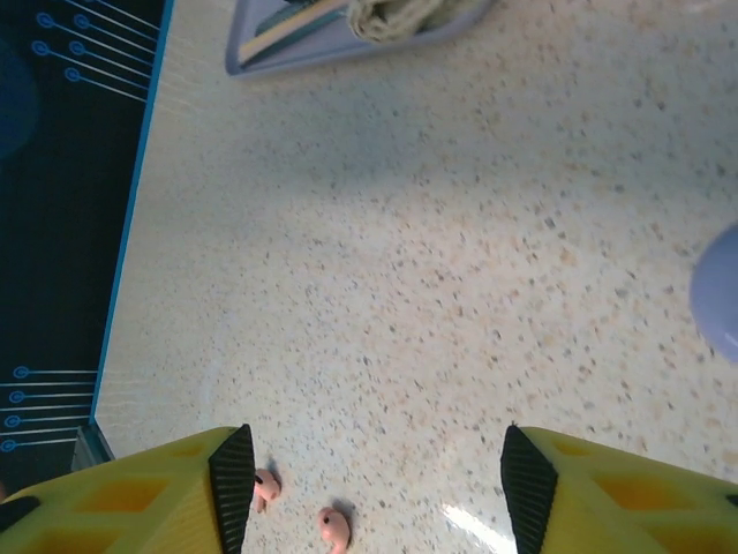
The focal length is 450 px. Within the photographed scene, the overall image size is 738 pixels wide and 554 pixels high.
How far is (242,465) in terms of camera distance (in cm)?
8.7

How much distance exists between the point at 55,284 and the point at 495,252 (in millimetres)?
687

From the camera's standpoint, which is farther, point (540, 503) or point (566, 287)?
point (566, 287)

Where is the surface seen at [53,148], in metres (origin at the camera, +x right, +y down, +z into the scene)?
(-0.445, -0.187, 0.626)

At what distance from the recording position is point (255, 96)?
1.306 ft

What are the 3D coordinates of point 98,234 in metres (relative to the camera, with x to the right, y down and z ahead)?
(-0.413, -0.071, 0.680)

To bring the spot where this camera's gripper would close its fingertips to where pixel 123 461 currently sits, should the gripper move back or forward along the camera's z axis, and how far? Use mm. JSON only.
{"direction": "back", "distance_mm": 19}

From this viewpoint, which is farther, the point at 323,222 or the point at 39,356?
the point at 39,356

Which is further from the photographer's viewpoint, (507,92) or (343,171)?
(343,171)

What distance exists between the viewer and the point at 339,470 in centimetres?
25.9

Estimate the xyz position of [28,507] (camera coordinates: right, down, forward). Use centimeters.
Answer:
(-4.7, 3.1, 6.1)

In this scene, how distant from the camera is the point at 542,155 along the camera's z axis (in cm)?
19.2

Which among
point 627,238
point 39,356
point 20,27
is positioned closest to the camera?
point 627,238

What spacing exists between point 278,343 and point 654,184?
0.804 feet

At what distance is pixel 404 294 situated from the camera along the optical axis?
240 millimetres

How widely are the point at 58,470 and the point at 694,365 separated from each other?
33.44 inches

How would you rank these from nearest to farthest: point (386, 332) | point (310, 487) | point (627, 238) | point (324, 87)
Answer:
point (627, 238), point (386, 332), point (310, 487), point (324, 87)

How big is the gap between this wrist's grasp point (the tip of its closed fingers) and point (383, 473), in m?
0.156

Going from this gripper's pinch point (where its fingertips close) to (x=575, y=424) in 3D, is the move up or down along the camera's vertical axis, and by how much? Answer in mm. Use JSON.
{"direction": "down", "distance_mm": 19}

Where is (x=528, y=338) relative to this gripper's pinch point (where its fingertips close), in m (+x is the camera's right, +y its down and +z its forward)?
(0.064, -0.011, 0.093)

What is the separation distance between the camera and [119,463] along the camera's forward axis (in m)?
0.073

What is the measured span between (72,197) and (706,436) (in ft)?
2.499

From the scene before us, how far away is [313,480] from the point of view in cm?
27.5

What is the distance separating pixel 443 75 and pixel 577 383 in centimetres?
16.8

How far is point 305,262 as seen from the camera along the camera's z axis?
31.0 cm

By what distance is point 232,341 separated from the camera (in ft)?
1.220

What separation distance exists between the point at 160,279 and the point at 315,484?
0.343 metres
